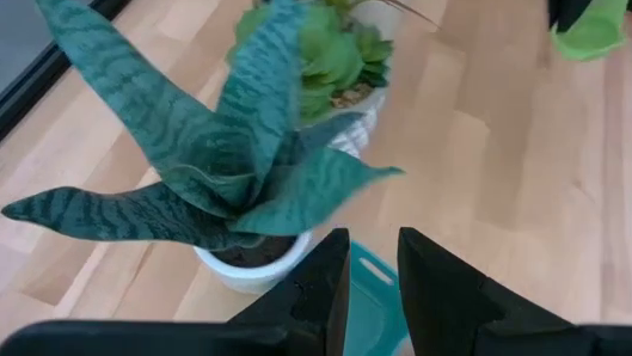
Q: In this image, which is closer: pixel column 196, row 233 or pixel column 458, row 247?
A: Pixel column 196, row 233.
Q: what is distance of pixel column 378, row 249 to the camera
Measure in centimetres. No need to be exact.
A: 38 cm.
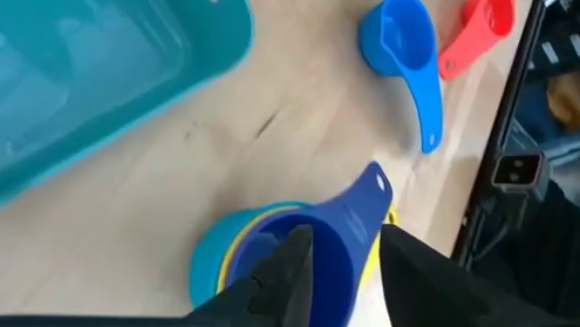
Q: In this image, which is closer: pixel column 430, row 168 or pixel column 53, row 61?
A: Pixel column 53, row 61.
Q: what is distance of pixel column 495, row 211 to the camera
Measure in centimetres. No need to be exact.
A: 38 cm.
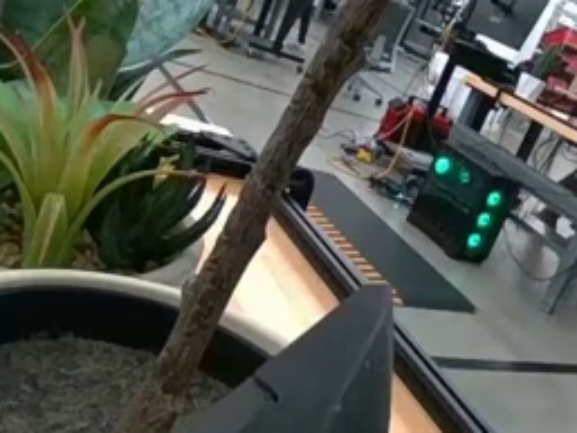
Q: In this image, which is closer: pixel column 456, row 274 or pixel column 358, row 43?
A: Pixel column 358, row 43.
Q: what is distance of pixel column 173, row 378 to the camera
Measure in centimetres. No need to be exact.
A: 17 cm.
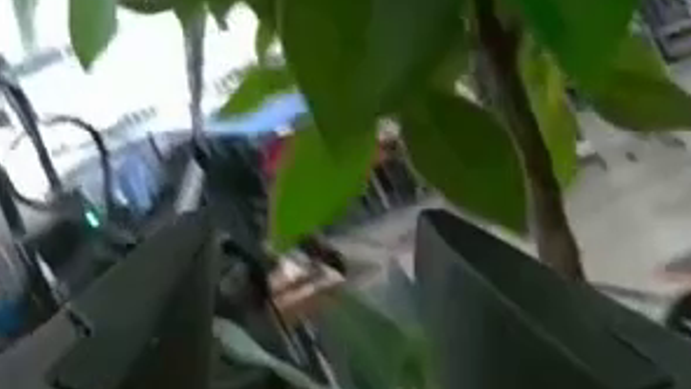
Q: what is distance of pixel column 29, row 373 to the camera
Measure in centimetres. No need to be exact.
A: 6 cm.
